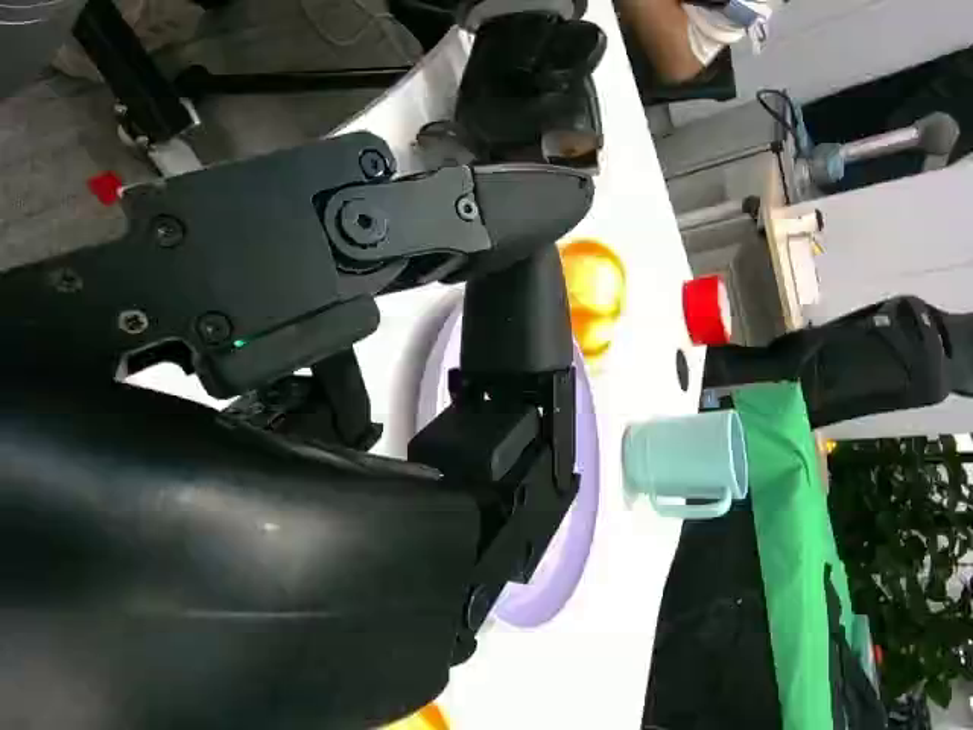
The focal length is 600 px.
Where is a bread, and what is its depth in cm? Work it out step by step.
Pixel: (592, 297)
Endpoints: (589, 239), (607, 350)
Span in pixels = √((607 - 589)² + (350 - 239)²) = 112 px
Real span ≈ 8.5 cm
Distance from the camera = focal length × real span / span in pixels = 600 × 8.5 / 112 = 45.5 cm
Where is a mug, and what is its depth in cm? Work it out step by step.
Pixel: (684, 464)
Endpoints: (624, 472), (747, 462)
Span in pixels = √((747 - 624)² + (472 - 462)²) = 123 px
Real span ≈ 10.7 cm
Distance from the camera = focal length × real span / span in pixels = 600 × 10.7 / 123 = 52.2 cm
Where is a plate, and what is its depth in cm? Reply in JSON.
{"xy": [540, 595], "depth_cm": 34.1}
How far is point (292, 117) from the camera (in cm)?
113.2
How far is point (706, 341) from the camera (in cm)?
80.5
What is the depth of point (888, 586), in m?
3.44
